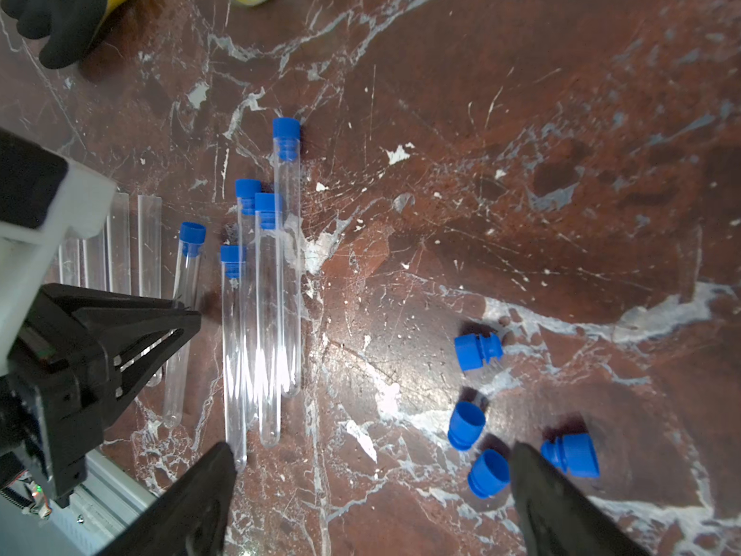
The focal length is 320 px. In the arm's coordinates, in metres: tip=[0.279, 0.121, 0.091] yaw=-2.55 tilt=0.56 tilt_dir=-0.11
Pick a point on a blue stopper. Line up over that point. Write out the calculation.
Blue stopper: pixel (489, 476)
Going straight down, the gripper lands at: (439, 358)
Gap right in the image ≈ 0.028 m
Gap up in the image ≈ -0.046 m
Image right, in the arm's axes = (cos(yaw), sin(yaw)) = (cos(-2.55), sin(-2.55)) = (-0.830, -0.558)
Image up, in the arm's axes = (-sin(yaw), cos(yaw)) = (0.558, -0.830)
Move = gap right × image right + gap up × image up = 0.028 × (-0.830, -0.558) + (-0.046) × (0.558, -0.830) = (-0.049, 0.023) m
Goal = tip + move = (0.279, 0.121) + (-0.049, 0.023) = (0.230, 0.144) m
Distance to move = √((-0.049)² + 0.023²) = 0.054 m
Lined up already (within 0.02 m)? 0.054 ≥ 0.02, so no
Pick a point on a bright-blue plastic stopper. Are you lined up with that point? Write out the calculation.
Bright-blue plastic stopper: pixel (476, 348)
Going straight down, the gripper lands at: (439, 358)
Gap right in the image ≈ 0.020 m
Gap up in the image ≈ 0.012 m
Image right, in the arm's axes = (cos(yaw), sin(yaw)) = (cos(-2.55), sin(-2.55)) = (-0.830, -0.558)
Image up, in the arm's axes = (-sin(yaw), cos(yaw)) = (0.558, -0.830)
Move = gap right × image right + gap up × image up = 0.020 × (-0.830, -0.558) + 0.012 × (0.558, -0.830) = (-0.010, -0.021) m
Goal = tip + move = (0.279, 0.121) + (-0.010, -0.021) = (0.269, 0.100) m
Distance to move = √((-0.010)² + (-0.021)²) = 0.023 m
Lined up (within 0.02 m)? 0.023 ≥ 0.02, so no
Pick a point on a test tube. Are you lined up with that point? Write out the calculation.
Test tube: pixel (230, 253)
Going straight down, the gripper lands at: (439, 358)
Gap right in the image ≈ -0.136 m
Gap up in the image ≈ 0.048 m
Image right, in the arm's axes = (cos(yaw), sin(yaw)) = (cos(-2.55), sin(-2.55)) = (-0.830, -0.558)
Image up, in the arm's axes = (-sin(yaw), cos(yaw)) = (0.558, -0.830)
Move = gap right × image right + gap up × image up = -0.136 × (-0.830, -0.558) + 0.048 × (0.558, -0.830) = (0.140, 0.036) m
Goal = tip + move = (0.279, 0.121) + (0.140, 0.036) = (0.419, 0.157) m
Distance to move = √(0.140² + 0.036²) = 0.145 m
Lined up (within 0.02 m)? 0.145 ≥ 0.02, so no
